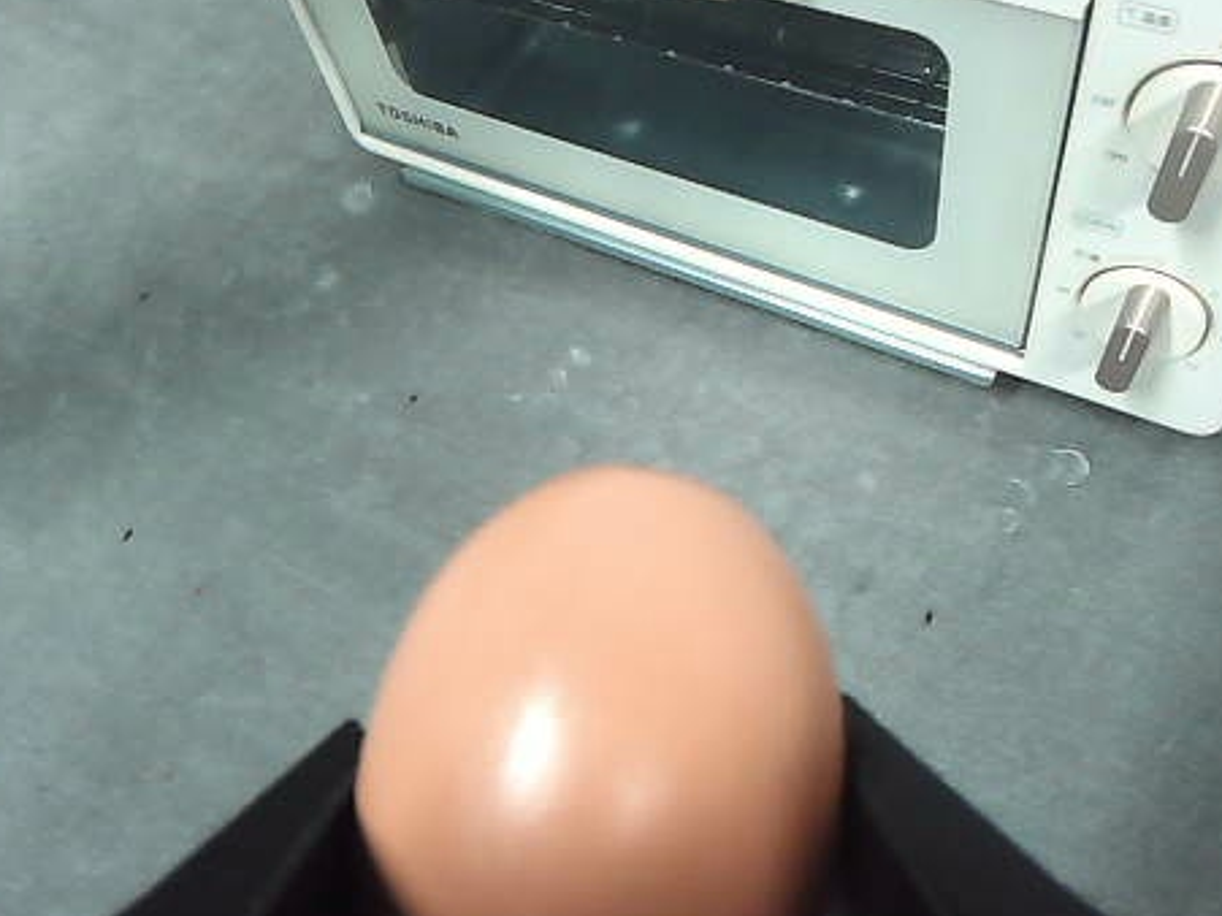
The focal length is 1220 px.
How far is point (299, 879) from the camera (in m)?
0.091
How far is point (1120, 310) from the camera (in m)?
0.362
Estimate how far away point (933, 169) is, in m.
0.367
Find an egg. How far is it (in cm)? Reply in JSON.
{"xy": [602, 768], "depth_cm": 9.0}
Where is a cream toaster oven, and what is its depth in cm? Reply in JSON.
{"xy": [987, 93], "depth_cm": 33.1}
